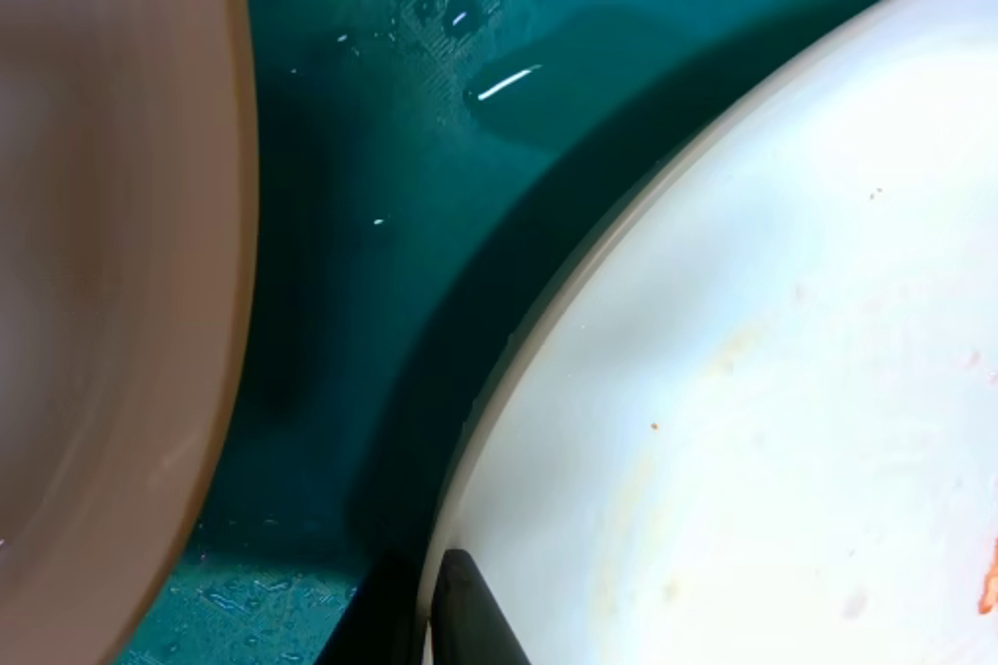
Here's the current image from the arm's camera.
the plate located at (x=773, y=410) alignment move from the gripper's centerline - Right 5.7 cm, up 1.9 cm
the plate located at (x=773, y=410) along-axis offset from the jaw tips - 1.7 cm
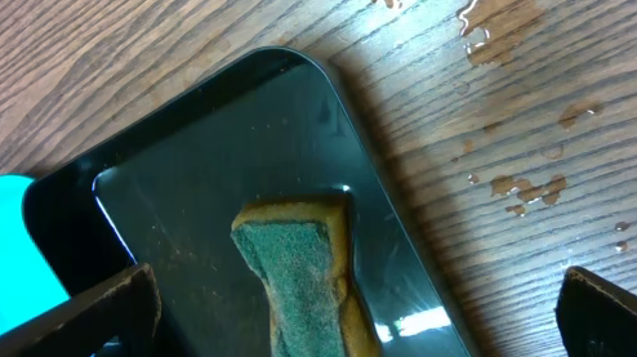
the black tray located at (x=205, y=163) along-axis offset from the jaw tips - 12.4 cm
